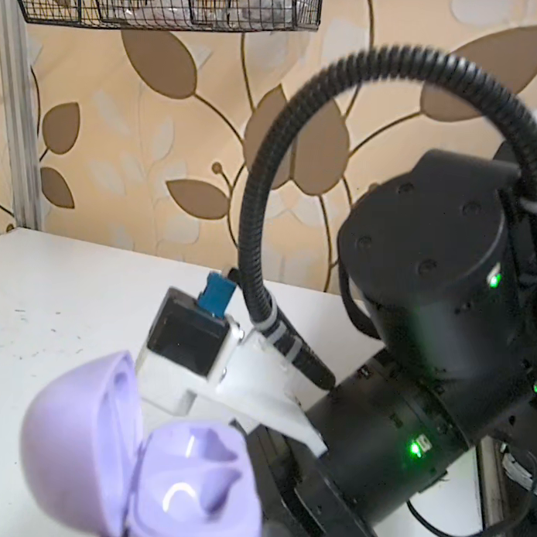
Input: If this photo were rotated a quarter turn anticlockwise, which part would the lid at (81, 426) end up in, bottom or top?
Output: bottom
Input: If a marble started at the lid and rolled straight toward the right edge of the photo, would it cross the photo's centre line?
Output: yes
